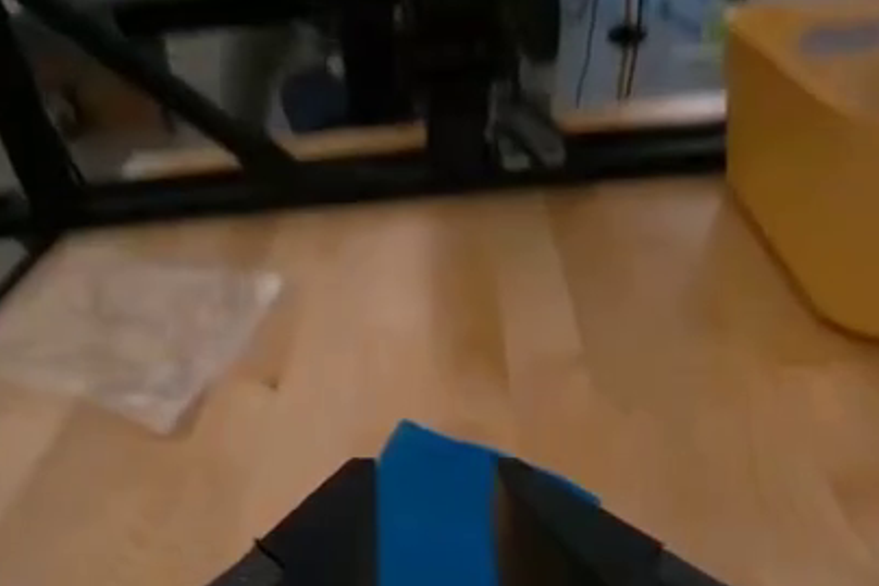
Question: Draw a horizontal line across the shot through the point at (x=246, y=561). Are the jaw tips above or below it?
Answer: The jaw tips appear above the point at (x=246, y=561) in the shot.

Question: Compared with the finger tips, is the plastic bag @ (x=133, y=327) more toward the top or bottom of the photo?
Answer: The plastic bag @ (x=133, y=327) is nearer the top of the photo than the finger tips.

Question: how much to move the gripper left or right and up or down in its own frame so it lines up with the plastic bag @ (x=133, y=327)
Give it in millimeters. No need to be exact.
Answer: Move the gripper 172 mm left and 92 mm down.

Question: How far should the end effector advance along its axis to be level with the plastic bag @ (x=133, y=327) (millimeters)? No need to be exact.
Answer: Approx. 369 mm.

